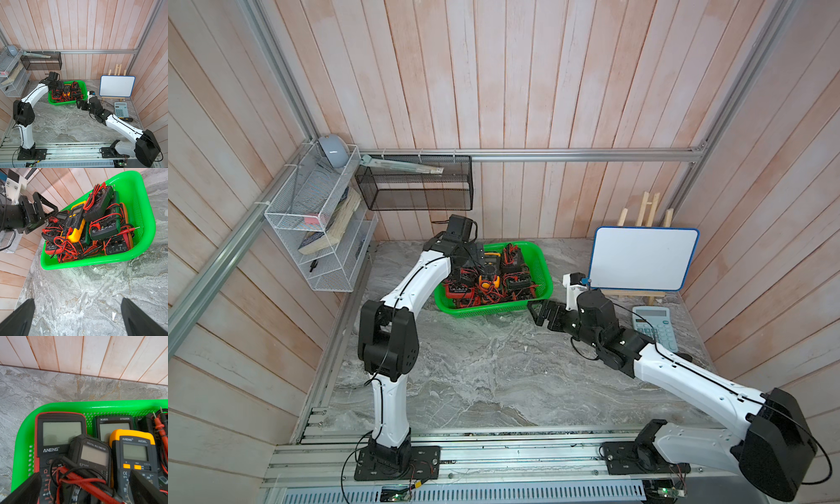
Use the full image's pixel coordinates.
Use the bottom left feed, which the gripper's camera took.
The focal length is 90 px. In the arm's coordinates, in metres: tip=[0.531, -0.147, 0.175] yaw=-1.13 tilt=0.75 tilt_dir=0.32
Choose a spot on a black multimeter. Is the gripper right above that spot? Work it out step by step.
Black multimeter: at (93, 455)
Going straight down, the gripper lands at: (83, 472)
Error right in the image ≈ 0.016 m
Error up in the image ≈ 0.016 m
Image right, in the arm's axes = (cos(yaw), sin(yaw)) = (cos(-1.13), sin(-1.13)) = (0.427, -0.904)
Image up, in the arm's axes = (-sin(yaw), cos(yaw)) = (0.904, 0.427)
Move = error right × image right + error up × image up = 0.016 × (0.427, -0.904) + 0.016 × (0.904, 0.427) = (0.021, -0.008) m
New position = tip + move = (0.531, -0.147) + (0.021, -0.008) = (0.552, -0.155) m
Distance to move = √(0.021² + (-0.008)²) = 0.022 m
Lined up (within 0.02 m)? 0.022 ≥ 0.02, so no
